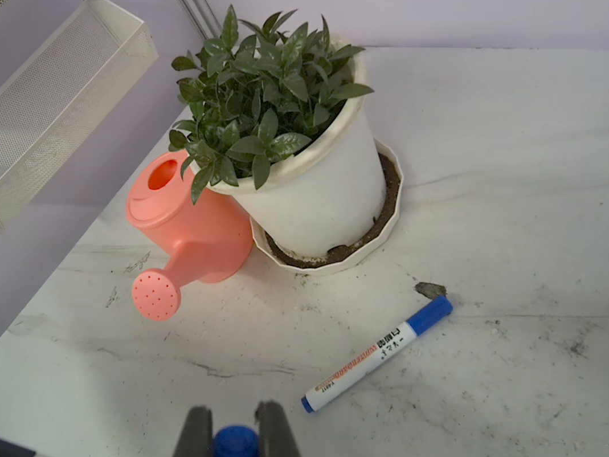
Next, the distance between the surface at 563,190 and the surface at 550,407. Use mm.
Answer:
It's about 157 mm.
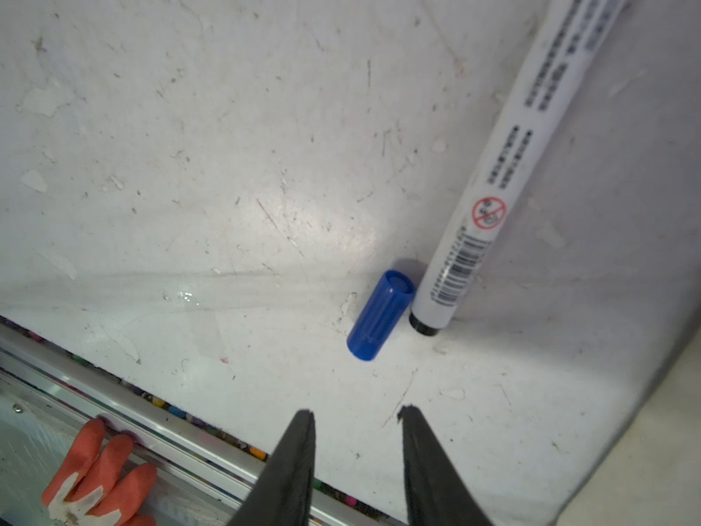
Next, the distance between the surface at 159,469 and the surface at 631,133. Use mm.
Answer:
It's about 352 mm.
